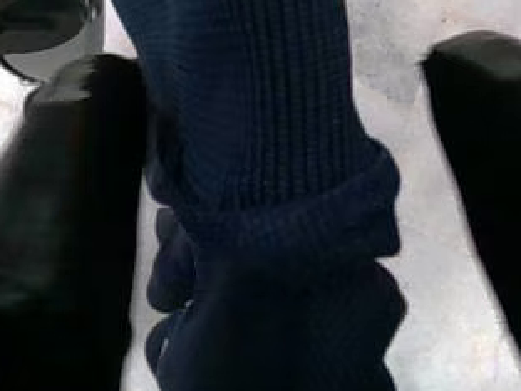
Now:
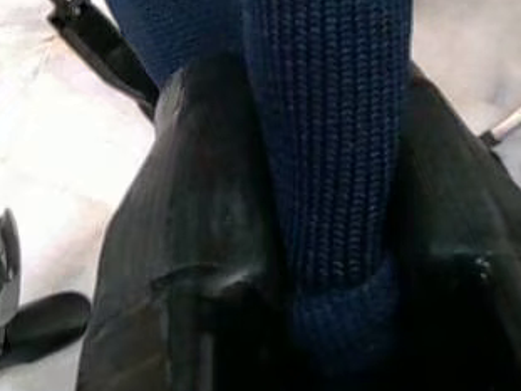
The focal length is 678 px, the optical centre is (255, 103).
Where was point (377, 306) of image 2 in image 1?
on the gripper
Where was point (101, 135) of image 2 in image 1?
out of view
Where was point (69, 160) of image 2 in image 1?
out of view
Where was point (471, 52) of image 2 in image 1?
out of view
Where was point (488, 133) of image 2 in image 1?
out of view
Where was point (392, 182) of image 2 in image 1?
on the gripper
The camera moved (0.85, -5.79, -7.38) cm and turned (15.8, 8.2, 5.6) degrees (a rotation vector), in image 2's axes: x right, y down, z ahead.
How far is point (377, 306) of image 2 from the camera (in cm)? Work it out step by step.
In image 1: it moves with the camera, so can't triangulate
Estimated depth ≈ 6.1 cm
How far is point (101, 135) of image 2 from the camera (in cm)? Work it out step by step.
In image 1: out of view, so can't triangulate
Estimated depth ≈ 99.8 cm
